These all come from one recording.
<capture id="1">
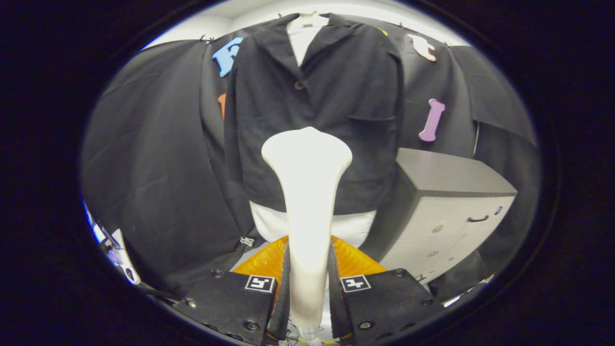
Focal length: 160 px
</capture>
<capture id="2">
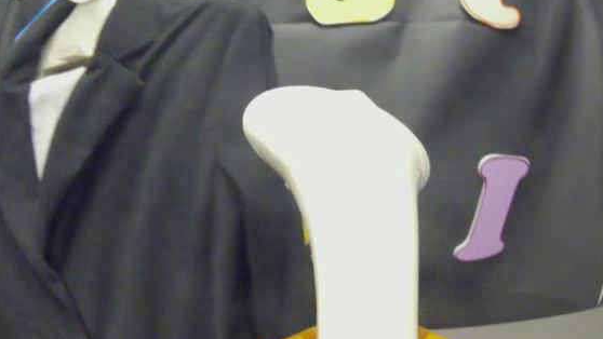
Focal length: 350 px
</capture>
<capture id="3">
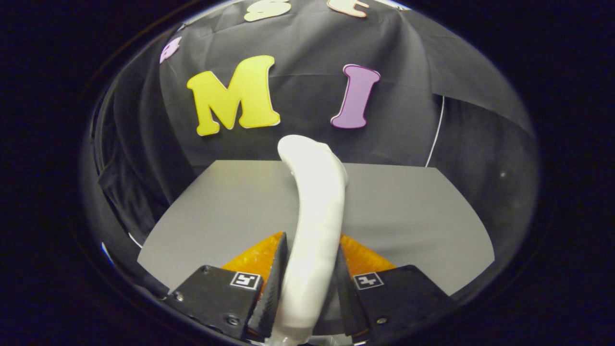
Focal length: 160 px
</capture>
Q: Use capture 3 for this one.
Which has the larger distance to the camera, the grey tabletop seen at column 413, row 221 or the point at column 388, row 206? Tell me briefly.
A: Farther: the point at column 388, row 206
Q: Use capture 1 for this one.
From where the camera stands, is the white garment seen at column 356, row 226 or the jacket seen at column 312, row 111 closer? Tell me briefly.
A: The jacket, by the look of it.
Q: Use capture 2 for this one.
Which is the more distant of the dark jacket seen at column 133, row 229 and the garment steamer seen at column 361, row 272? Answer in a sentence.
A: The dark jacket sits farther back.
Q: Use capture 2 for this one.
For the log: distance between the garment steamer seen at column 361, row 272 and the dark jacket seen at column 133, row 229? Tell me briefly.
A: Estimated: 235 mm.
